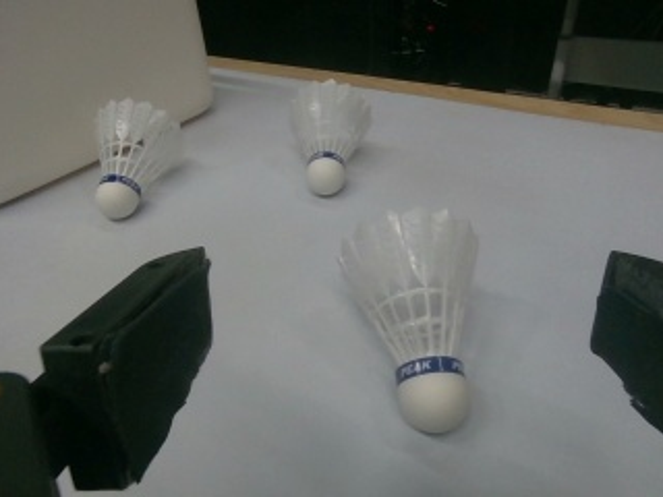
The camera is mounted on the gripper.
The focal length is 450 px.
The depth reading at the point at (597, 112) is 44.1 cm.
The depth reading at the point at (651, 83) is 146.1 cm.
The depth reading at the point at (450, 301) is 17.7 cm.
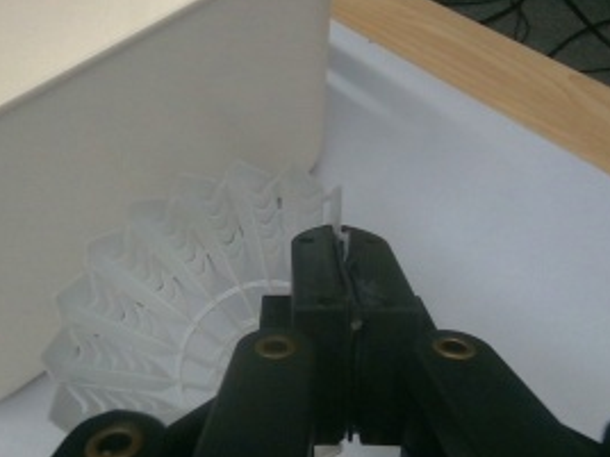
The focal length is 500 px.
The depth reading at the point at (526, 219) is 27.8 cm.
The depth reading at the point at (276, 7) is 18.0 cm.
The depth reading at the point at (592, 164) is 32.8 cm.
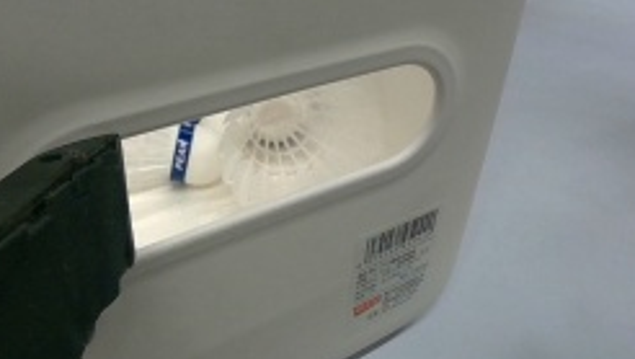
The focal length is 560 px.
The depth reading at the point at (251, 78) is 9.8 cm.
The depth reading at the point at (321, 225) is 13.1 cm.
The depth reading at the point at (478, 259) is 22.4 cm.
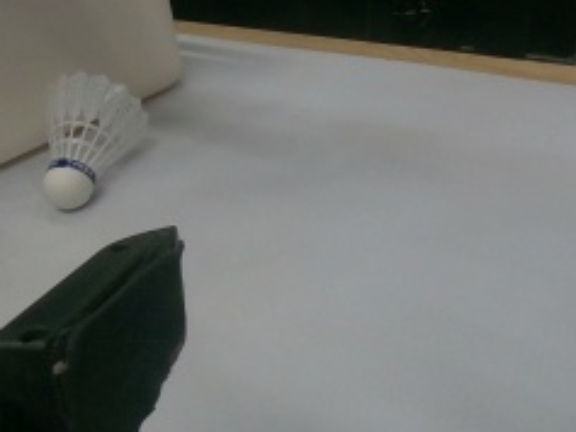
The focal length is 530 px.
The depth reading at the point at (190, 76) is 48.6 cm.
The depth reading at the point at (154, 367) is 8.0 cm.
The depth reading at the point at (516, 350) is 19.5 cm.
